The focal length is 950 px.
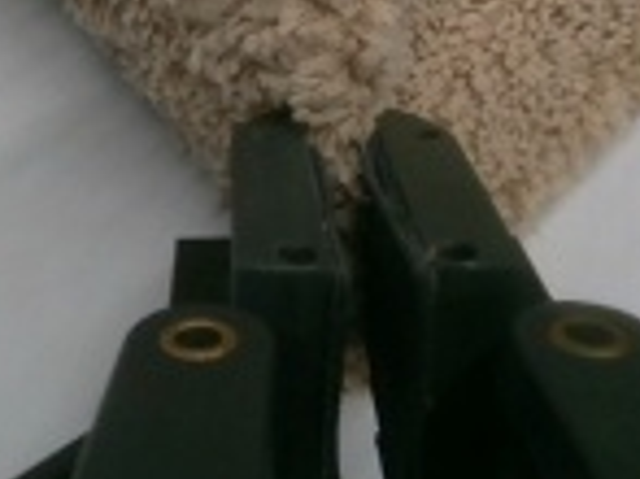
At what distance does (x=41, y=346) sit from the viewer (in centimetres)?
10.9

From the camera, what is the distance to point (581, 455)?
60 mm

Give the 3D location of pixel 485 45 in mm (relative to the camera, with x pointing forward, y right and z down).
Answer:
(121, 21, -25)

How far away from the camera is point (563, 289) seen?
0.423 ft

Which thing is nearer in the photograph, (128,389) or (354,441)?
(128,389)

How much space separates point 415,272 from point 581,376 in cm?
1.5

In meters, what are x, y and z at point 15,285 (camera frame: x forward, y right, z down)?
(0.110, -0.036, 0.005)

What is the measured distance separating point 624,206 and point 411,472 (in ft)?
0.253

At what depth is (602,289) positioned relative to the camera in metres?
0.136

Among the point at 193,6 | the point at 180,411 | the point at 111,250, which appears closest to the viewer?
the point at 180,411

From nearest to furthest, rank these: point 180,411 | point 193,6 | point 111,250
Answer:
point 180,411 → point 193,6 → point 111,250

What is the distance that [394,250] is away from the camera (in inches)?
3.25

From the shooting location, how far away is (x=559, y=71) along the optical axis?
12.9cm

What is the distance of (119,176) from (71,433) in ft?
0.103

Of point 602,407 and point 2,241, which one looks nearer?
point 602,407

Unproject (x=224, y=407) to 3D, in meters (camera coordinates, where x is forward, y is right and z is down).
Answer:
(0.061, -0.006, 0.011)

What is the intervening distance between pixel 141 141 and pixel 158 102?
0.013m

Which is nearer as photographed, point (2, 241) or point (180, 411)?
point (180, 411)

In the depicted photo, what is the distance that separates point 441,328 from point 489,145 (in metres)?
0.049

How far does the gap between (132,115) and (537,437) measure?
0.073m

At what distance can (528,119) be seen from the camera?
0.124 metres

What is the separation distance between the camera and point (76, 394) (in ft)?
0.359

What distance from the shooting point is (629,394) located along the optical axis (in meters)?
0.065
